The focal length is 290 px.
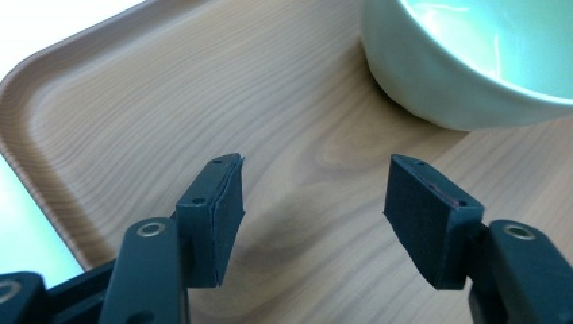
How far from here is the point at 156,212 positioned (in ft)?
0.424

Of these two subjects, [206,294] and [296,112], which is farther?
[296,112]

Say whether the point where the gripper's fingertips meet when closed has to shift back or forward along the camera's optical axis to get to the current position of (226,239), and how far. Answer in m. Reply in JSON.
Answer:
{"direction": "back", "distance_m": 0.031}

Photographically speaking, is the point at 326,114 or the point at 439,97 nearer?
the point at 439,97

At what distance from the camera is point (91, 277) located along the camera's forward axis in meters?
0.062

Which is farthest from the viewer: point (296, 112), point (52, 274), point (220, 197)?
point (296, 112)

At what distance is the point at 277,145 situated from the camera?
0.483 feet

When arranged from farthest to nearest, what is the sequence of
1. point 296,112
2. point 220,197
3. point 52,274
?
point 296,112 → point 52,274 → point 220,197

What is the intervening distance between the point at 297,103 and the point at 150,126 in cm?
7.4

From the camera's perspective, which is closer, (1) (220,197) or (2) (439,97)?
(1) (220,197)

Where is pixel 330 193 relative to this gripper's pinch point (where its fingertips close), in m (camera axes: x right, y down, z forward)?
(0.012, 0.008, 0.030)

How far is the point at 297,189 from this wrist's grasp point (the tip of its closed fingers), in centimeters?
2.9

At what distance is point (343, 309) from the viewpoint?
12.9cm

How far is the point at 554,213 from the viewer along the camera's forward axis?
0.159 meters

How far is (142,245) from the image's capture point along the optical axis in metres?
0.062

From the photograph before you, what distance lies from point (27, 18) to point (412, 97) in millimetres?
195

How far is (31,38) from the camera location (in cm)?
14.6

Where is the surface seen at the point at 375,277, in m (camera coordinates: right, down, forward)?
(0.041, 0.053, 0.135)

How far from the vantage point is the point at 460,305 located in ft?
0.449

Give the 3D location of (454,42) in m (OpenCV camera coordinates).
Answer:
(0.106, -0.076, 0.185)

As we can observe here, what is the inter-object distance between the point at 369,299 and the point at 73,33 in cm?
19.7

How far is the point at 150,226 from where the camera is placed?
6.9 centimetres

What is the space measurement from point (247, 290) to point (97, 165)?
8.7 cm

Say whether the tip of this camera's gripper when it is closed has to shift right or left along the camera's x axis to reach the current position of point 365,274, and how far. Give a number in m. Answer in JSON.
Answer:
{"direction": "right", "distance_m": 0.027}

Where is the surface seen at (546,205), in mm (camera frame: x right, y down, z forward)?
(143, 24, 160)

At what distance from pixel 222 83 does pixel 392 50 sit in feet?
0.275

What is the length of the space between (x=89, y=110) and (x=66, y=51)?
0.096 feet
